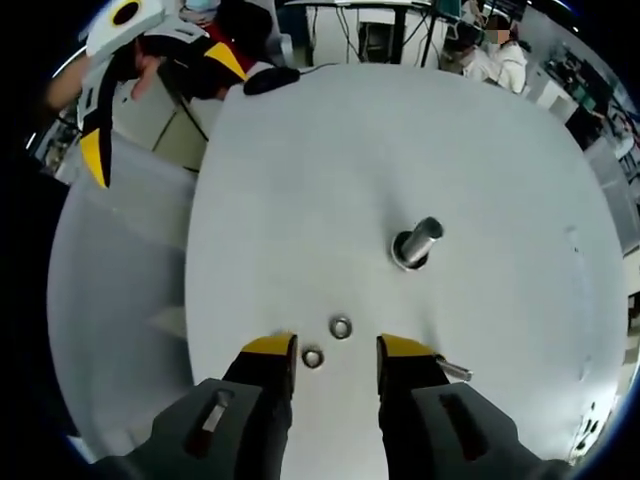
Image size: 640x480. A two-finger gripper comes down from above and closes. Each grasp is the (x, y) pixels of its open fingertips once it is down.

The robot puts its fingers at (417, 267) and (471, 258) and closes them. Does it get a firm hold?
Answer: No

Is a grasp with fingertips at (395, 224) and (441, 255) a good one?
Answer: Yes

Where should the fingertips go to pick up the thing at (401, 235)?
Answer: [[405, 278], [426, 214]]

